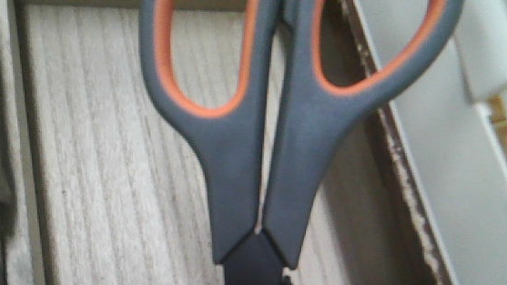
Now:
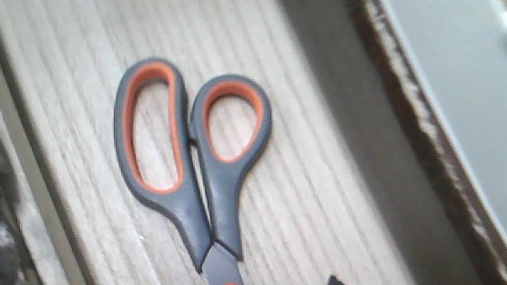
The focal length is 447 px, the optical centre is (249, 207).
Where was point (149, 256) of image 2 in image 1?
out of view
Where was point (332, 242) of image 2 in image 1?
out of view
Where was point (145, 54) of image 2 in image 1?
hidden
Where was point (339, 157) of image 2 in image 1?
[331, 254]
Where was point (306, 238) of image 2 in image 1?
out of view
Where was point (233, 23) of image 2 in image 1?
hidden
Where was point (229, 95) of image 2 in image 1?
hidden
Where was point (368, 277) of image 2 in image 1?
out of view
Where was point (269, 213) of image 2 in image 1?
out of view
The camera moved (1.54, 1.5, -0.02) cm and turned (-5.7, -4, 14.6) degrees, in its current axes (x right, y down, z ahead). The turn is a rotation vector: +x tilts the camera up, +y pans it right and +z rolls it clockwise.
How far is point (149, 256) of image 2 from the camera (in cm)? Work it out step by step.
In image 1: out of view, so can't triangulate
Estimated depth ≈ 20.9 cm
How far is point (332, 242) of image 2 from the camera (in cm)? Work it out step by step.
In image 1: out of view, so can't triangulate
Estimated depth ≈ 23.6 cm
